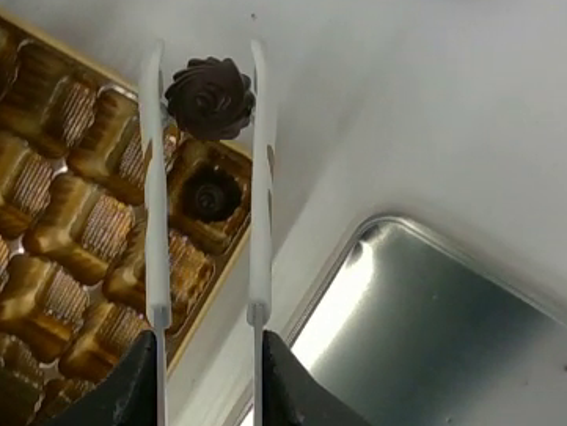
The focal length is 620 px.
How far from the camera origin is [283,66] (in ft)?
1.055

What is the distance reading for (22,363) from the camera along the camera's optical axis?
28.1cm

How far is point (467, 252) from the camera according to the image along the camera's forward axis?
0.326 metres

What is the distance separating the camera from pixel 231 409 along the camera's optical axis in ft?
1.072

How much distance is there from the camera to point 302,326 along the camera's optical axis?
325mm

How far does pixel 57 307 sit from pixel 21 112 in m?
0.096

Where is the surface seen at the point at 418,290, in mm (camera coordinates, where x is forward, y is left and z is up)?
(326, -69, -40)

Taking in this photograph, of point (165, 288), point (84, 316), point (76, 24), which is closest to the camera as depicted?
point (165, 288)

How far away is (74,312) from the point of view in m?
0.285

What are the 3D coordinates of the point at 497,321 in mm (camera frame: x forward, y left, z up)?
(328, -110, -57)

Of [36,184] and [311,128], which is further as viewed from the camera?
[311,128]

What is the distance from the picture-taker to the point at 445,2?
1.058 ft

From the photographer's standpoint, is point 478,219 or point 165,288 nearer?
point 165,288

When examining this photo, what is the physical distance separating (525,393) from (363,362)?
0.283 ft

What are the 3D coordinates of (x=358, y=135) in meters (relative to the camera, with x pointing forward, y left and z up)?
(0.324, -0.038, 0.039)

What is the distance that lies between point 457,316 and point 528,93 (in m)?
0.118

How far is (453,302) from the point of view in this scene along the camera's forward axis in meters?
0.327

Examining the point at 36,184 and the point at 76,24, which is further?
the point at 76,24

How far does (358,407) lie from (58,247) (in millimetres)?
177

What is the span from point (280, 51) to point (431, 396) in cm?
19.7

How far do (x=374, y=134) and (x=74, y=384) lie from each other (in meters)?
0.194

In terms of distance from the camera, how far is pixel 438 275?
32.6 centimetres

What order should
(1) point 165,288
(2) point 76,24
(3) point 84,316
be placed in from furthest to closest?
(2) point 76,24 → (3) point 84,316 → (1) point 165,288
